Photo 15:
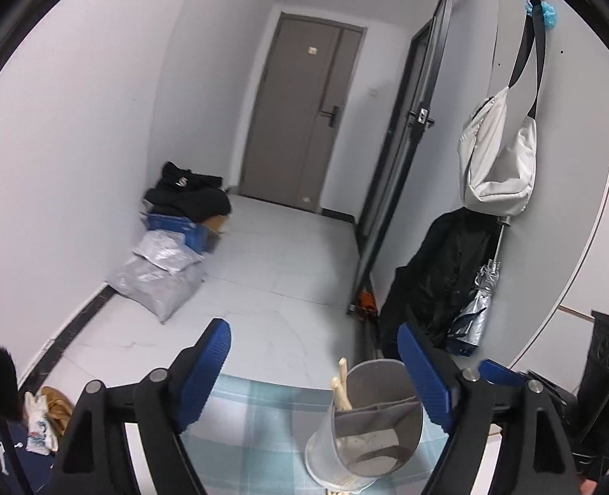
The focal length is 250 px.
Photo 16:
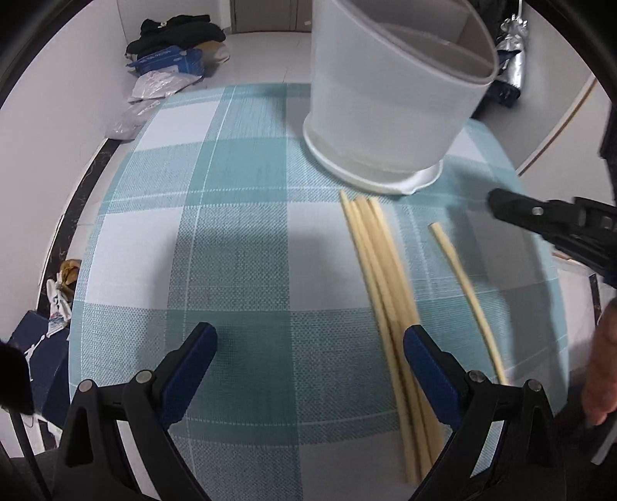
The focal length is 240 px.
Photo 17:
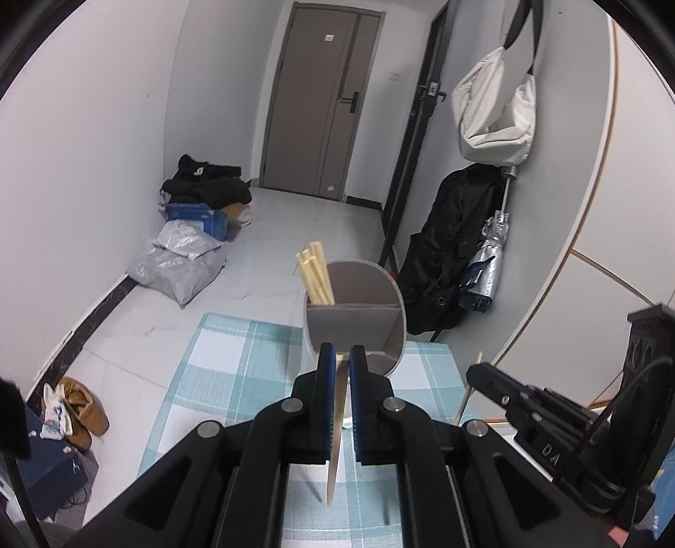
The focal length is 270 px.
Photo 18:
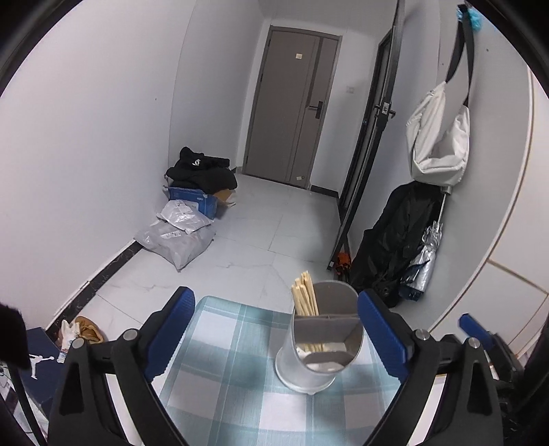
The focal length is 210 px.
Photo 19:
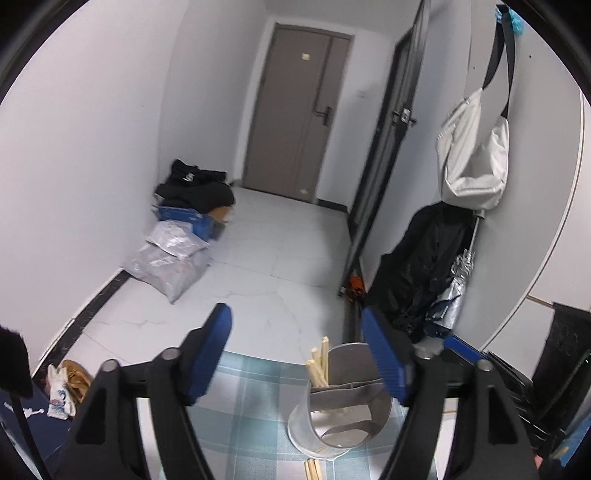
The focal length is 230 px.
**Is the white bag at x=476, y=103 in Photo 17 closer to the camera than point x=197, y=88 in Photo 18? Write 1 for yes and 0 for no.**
1

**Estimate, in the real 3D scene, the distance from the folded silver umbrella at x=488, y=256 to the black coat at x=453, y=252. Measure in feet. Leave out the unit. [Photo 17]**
0.3

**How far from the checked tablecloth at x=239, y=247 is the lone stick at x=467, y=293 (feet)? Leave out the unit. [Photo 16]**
0.5

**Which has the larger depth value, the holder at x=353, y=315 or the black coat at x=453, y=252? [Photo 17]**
black coat

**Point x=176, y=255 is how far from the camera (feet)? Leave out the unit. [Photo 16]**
0.4

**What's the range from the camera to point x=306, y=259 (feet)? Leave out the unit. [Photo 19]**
5.0

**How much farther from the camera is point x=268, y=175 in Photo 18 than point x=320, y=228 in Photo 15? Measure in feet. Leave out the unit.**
1.2

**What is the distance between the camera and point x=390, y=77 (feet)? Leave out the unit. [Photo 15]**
6.2

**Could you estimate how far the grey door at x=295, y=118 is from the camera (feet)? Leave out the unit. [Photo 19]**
6.8

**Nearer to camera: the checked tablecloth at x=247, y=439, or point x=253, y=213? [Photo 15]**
checked tablecloth at x=247, y=439

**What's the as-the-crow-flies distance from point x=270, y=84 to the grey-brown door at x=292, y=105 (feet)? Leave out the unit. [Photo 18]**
1.2

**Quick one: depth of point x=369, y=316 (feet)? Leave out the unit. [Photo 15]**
3.8

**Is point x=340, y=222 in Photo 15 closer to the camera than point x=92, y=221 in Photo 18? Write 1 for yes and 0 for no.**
0

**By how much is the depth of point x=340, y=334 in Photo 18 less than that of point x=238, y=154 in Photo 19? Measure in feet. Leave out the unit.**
6.5

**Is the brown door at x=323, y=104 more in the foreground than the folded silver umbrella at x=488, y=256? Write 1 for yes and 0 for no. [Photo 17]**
0

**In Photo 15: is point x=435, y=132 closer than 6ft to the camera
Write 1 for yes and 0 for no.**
1

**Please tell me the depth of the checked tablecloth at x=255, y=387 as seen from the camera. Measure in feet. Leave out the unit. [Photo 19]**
1.1

